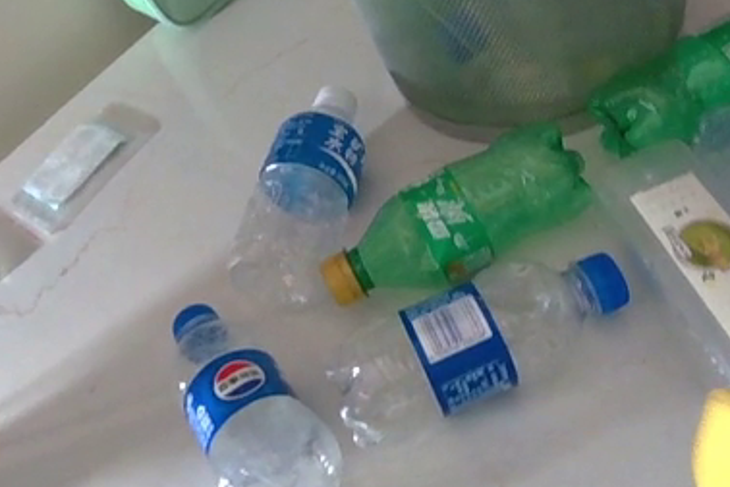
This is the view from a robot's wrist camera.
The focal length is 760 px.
Using screen coordinates where y increases downward, is the dy needed to move a cursor from the Pepsi-labelled bottle located at <273, 453> to the yellow cap located at <342, 283> negative or positive? Negative.
If the image is read out row by row starting from the top, is the Pepsi-labelled bottle located at <273, 453> reached before the yellow cap located at <342, 283>? No.
